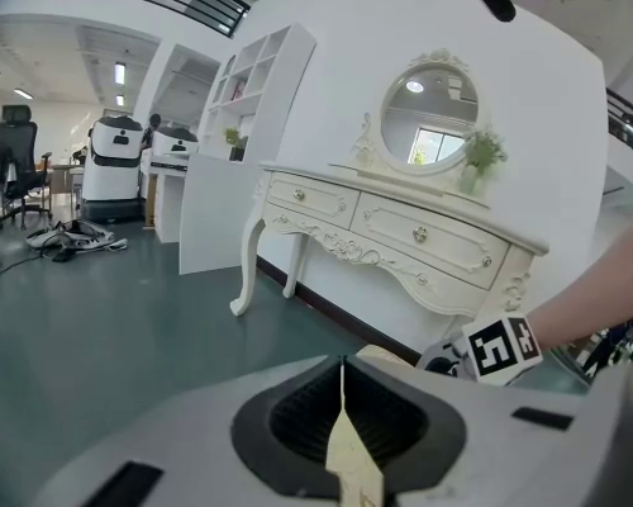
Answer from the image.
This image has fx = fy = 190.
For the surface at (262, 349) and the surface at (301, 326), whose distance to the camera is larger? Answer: the surface at (301, 326)
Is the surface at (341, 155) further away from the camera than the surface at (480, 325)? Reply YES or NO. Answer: YES
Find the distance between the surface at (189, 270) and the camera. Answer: about 1.174 m
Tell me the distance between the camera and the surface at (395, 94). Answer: about 0.772 m
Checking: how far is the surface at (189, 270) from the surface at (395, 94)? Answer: about 1.615 m
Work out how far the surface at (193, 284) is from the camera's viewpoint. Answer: about 1.091 m
